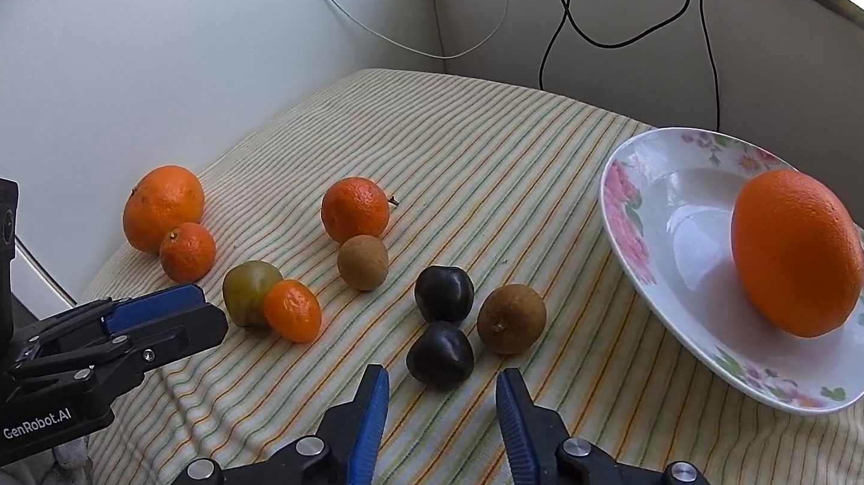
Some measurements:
Input: A laser rangefinder at the camera fires one pulse that strikes both the orange at (165, 199) and the brown kiwi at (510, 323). Does the reflection off the orange at (165, 199) come back earlier?
Output: No.
Input: If the arm adds an item to the right end of the row formed by the brown kiwi and the orange at (165, 199), which one does it go next to, the orange at (165, 199) or the brown kiwi?
Output: The brown kiwi.
Input: After a quarter turn clockwise of the image, which of the orange at (165, 199) or the brown kiwi lies closer to the right edge?
Output: The orange.
Input: Using only one horizontal arrow key, which one, right or left, walks a crosshair from the brown kiwi onto the orange at (165, 199)?
Output: Left.
Input: In a camera coordinate system whose z axis points into the scene, would the orange at (165, 199) sit at a higher z than the brown kiwi?
Output: Yes.
Input: If a marble started at the flowered plate at (669, 188) and rolled straight toward the left edge of the photo, would it cross the photo's centre line?
Output: Yes.
